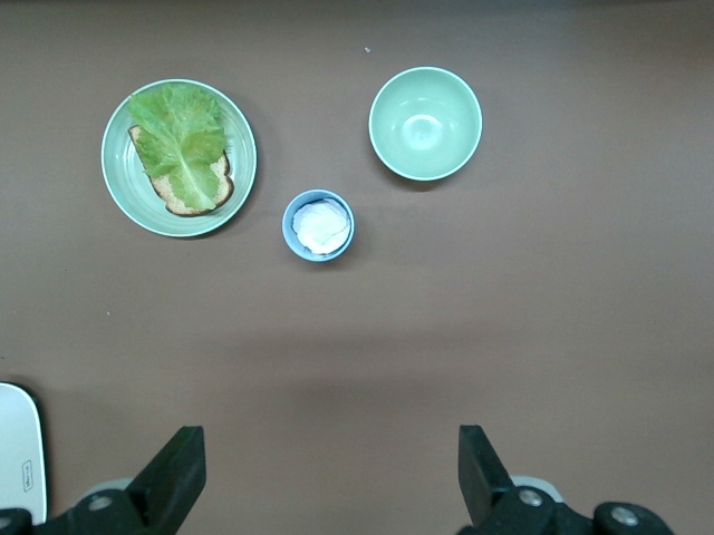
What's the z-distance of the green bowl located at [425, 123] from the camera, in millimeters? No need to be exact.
557 mm.
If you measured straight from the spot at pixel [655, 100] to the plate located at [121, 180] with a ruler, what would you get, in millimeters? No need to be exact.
706 mm.
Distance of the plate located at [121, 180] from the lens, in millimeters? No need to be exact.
556 mm.
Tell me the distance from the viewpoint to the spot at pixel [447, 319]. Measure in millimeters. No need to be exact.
584 mm.
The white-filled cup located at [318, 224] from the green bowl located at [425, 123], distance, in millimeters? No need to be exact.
193 mm.
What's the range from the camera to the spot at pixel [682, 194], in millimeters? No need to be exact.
571 mm.
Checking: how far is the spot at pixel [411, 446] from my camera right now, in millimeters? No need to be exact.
595 mm.
